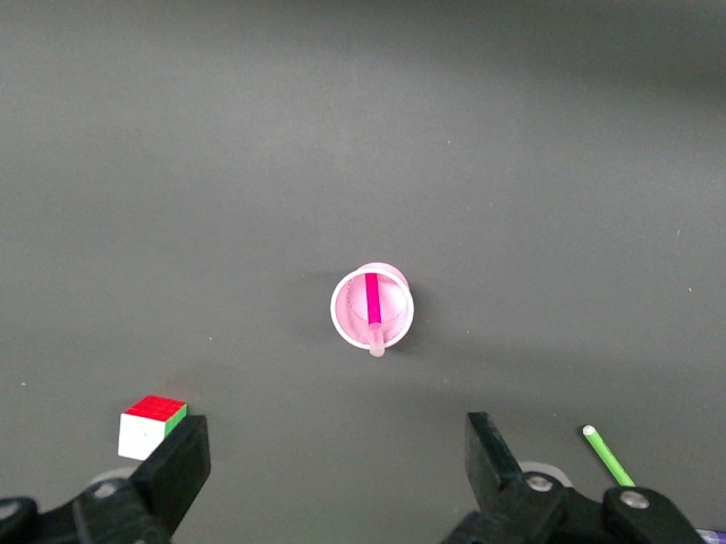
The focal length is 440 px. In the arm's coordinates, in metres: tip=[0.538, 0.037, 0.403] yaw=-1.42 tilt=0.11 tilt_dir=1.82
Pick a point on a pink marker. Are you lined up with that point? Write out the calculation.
Pink marker: at (369, 291)
Going straight down, the gripper lands at: (391, 295)
Error right in the image ≈ -0.025 m
Error up in the image ≈ 0.010 m
Image right, in the arm's axes = (cos(yaw), sin(yaw)) = (cos(-1.42), sin(-1.42)) = (0.150, -0.989)
Image up, in the arm's axes = (-sin(yaw), cos(yaw)) = (0.989, 0.150)
Move = error right × image right + error up × image up = -0.025 × (0.150, -0.989) + 0.010 × (0.989, 0.150) = (0.006, 0.026) m
New position = tip + move = (0.538, 0.037) + (0.006, 0.026) = (0.544, 0.063) m
Distance to move = √(0.006² + 0.026²) = 0.027 m
Lined up (within 0.02 m)? 0.027 ≥ 0.02, so no
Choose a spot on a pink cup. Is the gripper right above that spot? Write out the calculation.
Pink cup: at (348, 305)
Going straight down, the gripper lands at: (391, 295)
Error right in the image ≈ -0.053 m
Error up in the image ≈ -0.011 m
Image right, in the arm's axes = (cos(yaw), sin(yaw)) = (cos(-1.42), sin(-1.42)) = (0.150, -0.989)
Image up, in the arm's axes = (-sin(yaw), cos(yaw)) = (0.989, 0.150)
Move = error right × image right + error up × image up = -0.053 × (0.150, -0.989) + (-0.011) × (0.989, 0.150) = (-0.019, 0.051) m
New position = tip + move = (0.538, 0.037) + (-0.019, 0.051) = (0.519, 0.088) m
Distance to move = √((-0.019)² + 0.051²) = 0.054 m
Lined up (within 0.02 m)? 0.054 ≥ 0.02, so no
